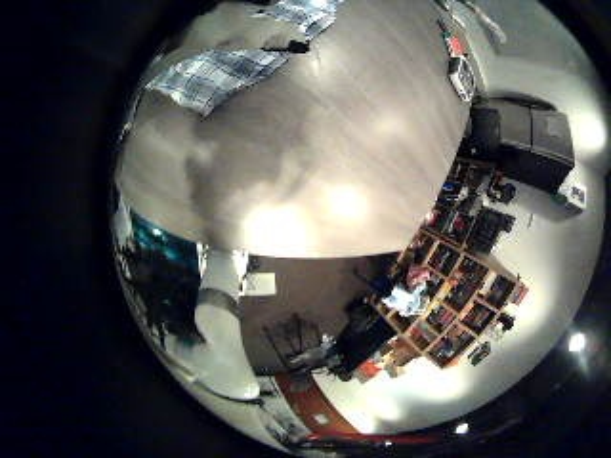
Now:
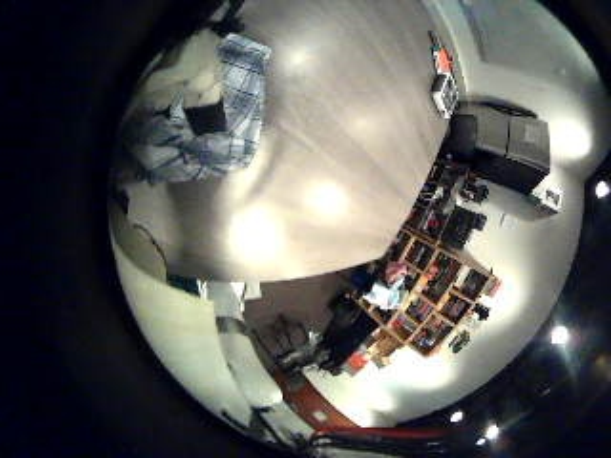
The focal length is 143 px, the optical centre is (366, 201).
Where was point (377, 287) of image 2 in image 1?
[397, 290]
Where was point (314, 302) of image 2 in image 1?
[331, 304]
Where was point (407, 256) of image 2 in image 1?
[430, 261]
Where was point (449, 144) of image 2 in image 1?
[473, 140]
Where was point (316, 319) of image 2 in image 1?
[331, 322]
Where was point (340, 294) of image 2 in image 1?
[359, 299]
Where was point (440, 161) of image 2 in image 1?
[464, 159]
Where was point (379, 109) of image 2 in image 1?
[396, 81]
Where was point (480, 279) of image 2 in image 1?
[506, 286]
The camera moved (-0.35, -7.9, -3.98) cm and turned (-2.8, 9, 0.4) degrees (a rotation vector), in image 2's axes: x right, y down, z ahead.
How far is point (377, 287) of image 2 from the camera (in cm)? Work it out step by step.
Match in image 1: (397, 290)
Lens distortion: too large to triangulate
Depth by eye ≈ 121.3 cm
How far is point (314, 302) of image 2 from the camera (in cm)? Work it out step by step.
Match in image 1: (331, 304)
Lens distortion: too large to triangulate
Depth by eye ≈ 153.9 cm
